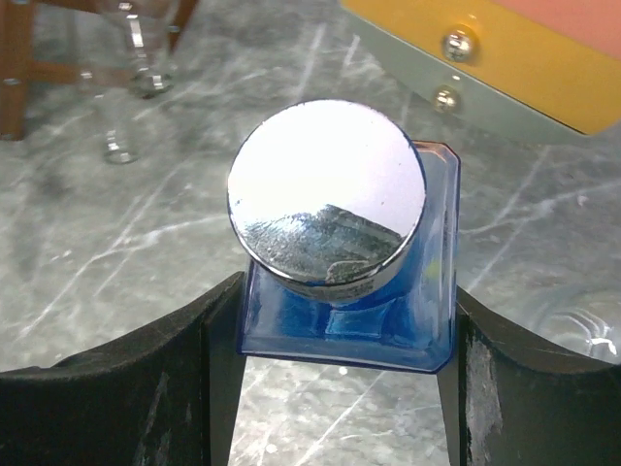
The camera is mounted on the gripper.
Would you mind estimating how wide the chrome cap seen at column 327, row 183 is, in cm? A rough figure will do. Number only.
4
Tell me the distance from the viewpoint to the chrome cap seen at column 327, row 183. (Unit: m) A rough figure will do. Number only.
0.08
